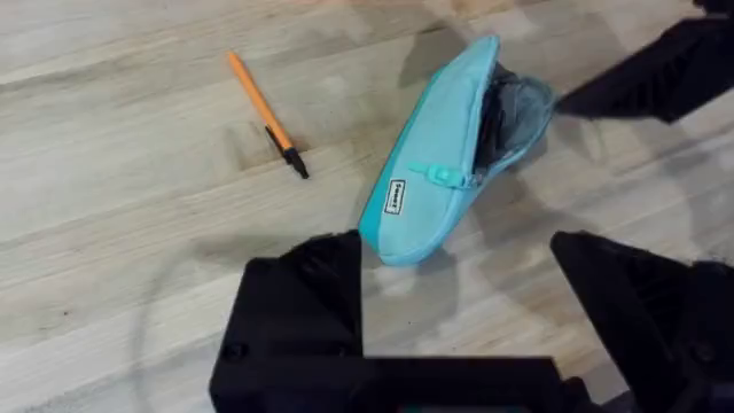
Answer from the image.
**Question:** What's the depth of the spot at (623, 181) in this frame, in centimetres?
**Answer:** 49.3 centimetres.

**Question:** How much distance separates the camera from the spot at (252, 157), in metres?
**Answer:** 0.409 metres.

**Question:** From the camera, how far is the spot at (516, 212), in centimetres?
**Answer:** 45.9 centimetres.

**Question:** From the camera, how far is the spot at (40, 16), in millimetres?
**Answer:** 386 millimetres.

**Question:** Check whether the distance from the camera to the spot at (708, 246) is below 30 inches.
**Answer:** Yes.

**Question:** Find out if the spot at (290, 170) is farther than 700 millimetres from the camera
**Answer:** No.

